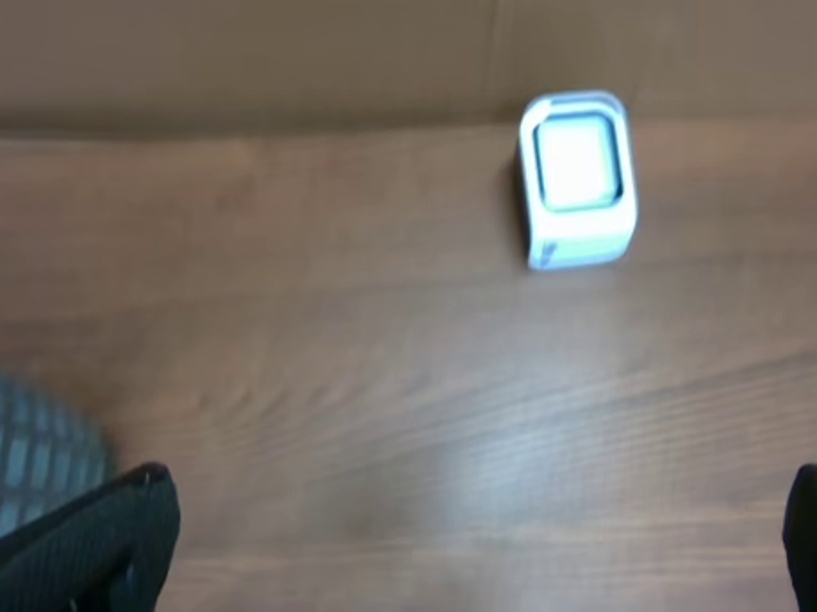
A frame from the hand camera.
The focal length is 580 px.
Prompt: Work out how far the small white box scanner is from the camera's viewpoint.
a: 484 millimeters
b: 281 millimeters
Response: a

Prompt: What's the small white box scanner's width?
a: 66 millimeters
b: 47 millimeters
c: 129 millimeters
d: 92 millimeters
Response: d

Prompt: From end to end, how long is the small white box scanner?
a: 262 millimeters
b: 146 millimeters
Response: b

